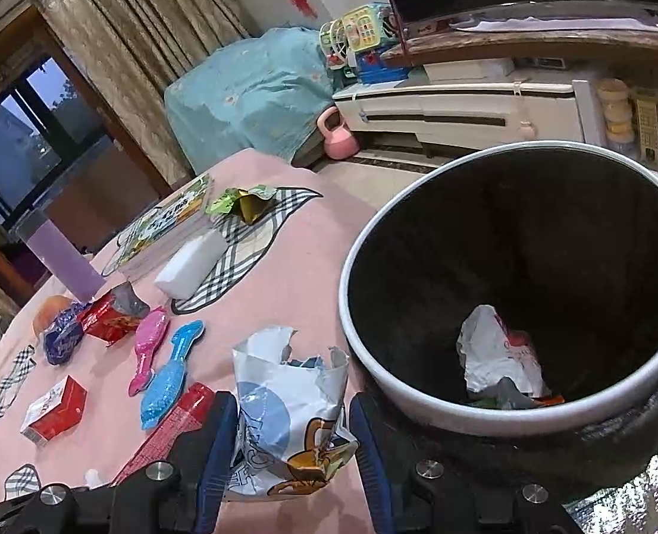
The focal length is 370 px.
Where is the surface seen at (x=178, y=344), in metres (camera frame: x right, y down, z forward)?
(-0.123, 0.063, 0.279)

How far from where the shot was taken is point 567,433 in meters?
0.095

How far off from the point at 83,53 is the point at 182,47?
682mm

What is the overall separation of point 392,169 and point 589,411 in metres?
1.452

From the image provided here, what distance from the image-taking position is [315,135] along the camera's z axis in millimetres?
1707

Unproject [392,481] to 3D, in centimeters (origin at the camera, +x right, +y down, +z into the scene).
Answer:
(1.6, 4.8, 7.2)

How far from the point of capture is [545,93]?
2.480ft

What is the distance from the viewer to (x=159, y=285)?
0.352 meters

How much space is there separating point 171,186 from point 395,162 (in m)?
1.586

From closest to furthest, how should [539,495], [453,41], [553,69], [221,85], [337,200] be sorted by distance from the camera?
[539,495] → [337,200] → [553,69] → [453,41] → [221,85]

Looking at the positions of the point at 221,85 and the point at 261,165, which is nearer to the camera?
the point at 261,165

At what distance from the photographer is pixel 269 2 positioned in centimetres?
181.7

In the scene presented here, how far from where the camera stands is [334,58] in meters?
1.510

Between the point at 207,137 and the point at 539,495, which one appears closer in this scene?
the point at 539,495

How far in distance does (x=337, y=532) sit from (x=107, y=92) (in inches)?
101.23

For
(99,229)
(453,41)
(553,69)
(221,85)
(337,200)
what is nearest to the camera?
(337,200)

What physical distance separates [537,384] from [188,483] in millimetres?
273

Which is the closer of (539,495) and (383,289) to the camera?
(539,495)

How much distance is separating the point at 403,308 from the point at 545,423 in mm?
150

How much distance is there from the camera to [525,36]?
707mm

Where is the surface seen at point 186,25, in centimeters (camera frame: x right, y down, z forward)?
(-90.8, -170.4, 198.5)

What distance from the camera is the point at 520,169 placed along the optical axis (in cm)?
23.0

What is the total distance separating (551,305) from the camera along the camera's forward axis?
272mm
